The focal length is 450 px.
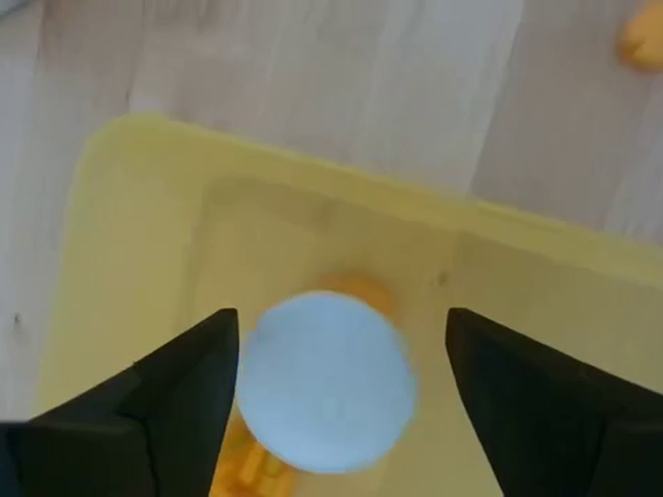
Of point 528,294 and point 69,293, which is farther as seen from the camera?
point 69,293

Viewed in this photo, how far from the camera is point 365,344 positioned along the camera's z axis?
0.345ft

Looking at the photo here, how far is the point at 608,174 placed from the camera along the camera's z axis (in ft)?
0.524

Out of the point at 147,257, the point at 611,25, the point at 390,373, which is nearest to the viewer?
the point at 390,373

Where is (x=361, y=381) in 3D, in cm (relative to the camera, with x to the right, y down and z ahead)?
(0.7, 3.1, 10.5)

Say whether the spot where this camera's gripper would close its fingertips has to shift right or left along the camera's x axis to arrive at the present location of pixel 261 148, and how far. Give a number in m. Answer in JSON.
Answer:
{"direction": "left", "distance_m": 0.031}

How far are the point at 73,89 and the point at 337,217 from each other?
125 millimetres

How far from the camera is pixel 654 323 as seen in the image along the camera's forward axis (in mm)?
161

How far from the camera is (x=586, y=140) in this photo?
0.525 ft

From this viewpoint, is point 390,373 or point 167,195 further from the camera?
point 167,195

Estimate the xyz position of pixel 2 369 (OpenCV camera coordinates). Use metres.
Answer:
(-0.154, 0.056, 0.197)

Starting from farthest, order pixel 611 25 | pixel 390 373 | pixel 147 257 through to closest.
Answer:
pixel 147 257
pixel 611 25
pixel 390 373

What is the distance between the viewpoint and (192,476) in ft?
0.244

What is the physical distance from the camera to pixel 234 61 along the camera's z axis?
174mm

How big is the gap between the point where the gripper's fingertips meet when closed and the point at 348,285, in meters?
0.063

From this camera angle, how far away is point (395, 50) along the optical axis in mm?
166

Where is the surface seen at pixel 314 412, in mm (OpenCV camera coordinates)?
(-4, 39, 107)

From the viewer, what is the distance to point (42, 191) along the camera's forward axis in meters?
0.188

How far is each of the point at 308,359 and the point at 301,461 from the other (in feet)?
0.089

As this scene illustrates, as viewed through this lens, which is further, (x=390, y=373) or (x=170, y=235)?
(x=170, y=235)

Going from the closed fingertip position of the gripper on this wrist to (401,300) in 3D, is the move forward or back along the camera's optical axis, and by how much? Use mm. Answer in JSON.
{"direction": "forward", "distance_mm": 62}

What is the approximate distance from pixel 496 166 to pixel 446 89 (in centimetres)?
3.3

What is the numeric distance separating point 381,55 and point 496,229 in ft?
0.251

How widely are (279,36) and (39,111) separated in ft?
0.361

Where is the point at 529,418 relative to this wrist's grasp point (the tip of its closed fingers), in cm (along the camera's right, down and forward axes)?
(3.0, 0.8, -3.4)

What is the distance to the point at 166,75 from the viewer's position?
0.178 meters

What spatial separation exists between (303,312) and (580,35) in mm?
138
